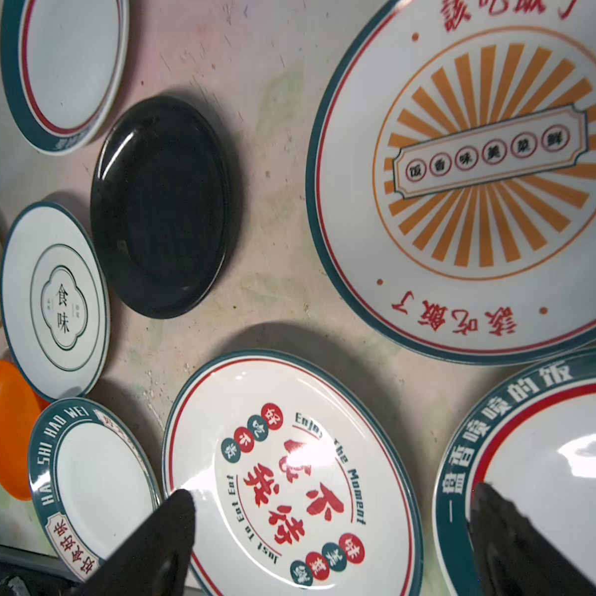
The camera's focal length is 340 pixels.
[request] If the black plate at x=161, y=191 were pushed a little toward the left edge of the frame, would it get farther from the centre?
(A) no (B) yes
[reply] B
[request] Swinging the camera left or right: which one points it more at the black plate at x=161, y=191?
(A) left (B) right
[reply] A
